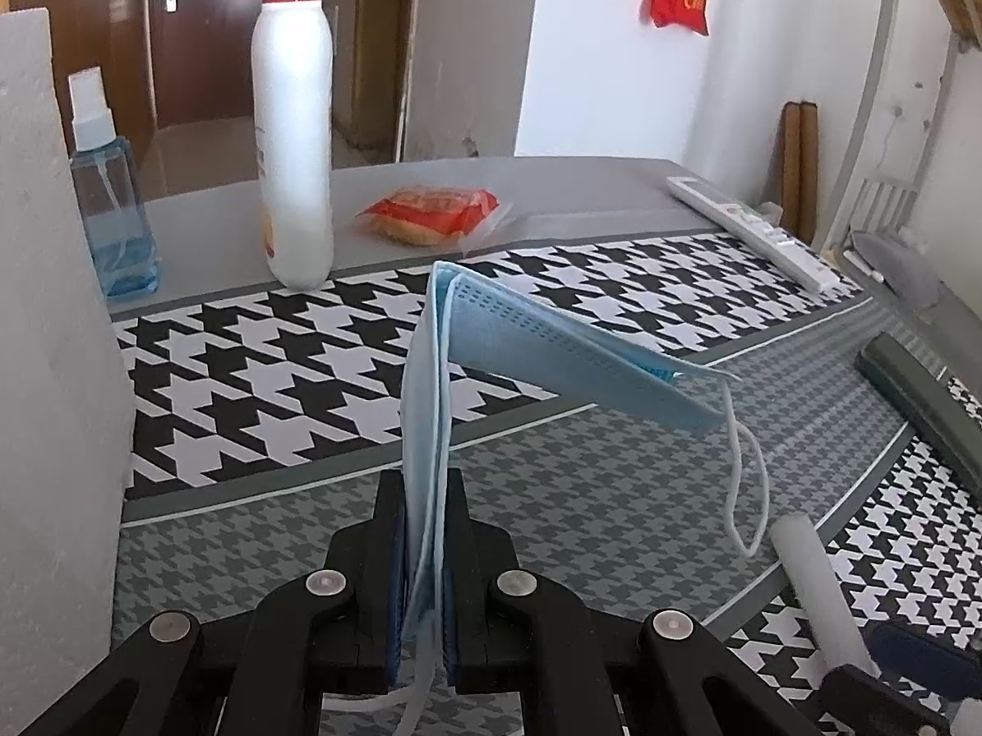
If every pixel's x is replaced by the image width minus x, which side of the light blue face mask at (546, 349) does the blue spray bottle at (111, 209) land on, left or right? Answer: Right.
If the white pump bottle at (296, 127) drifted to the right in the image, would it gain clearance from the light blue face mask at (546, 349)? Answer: No.
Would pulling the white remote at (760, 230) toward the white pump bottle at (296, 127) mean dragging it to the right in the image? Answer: No.
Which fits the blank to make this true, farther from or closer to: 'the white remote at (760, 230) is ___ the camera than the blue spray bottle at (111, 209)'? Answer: Farther from.
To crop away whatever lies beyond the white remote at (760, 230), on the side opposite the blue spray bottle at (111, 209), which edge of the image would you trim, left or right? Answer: Right.
